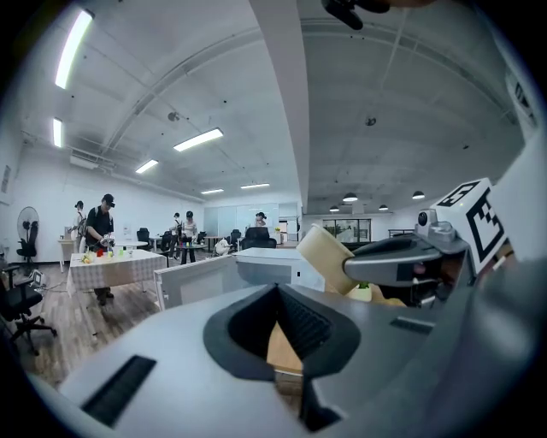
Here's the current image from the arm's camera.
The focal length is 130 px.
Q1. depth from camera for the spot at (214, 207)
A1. approximately 234.9in

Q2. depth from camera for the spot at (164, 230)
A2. approximately 172.5in

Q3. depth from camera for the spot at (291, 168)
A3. approximately 193.3in

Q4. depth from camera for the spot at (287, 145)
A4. approximately 139.8in

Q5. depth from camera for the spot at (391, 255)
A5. approximately 4.0in

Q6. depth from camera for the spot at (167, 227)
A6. approximately 178.3in

